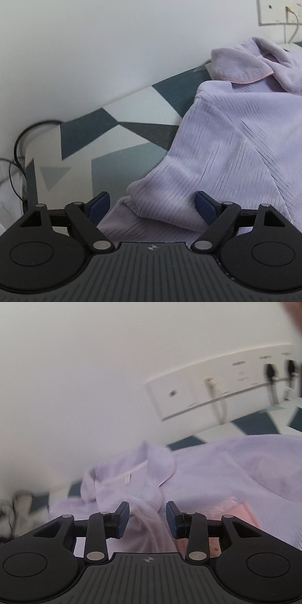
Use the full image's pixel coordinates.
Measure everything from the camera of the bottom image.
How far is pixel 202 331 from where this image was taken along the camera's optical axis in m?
0.276

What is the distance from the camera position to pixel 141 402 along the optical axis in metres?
0.345

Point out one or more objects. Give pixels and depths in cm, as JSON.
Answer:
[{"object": "socket panel", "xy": [220, 383], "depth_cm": 33.6}]

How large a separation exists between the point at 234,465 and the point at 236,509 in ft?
0.260

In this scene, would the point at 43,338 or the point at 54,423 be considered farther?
the point at 54,423

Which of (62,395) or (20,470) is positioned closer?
(62,395)

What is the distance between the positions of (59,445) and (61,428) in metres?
0.045

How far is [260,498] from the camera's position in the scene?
191 mm

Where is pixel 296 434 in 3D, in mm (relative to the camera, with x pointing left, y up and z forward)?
(-283, 43, 251)

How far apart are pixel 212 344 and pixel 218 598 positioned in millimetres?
382

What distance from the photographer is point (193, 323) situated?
0.876 ft

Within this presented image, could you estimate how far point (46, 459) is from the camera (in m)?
0.384

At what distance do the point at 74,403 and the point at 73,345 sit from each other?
0.398 ft

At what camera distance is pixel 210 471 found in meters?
0.263

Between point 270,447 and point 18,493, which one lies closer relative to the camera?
point 270,447

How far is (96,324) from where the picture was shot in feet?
0.820

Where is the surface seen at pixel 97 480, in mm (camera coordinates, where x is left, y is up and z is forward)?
(107, -55, 337)

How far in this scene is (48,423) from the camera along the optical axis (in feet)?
1.114
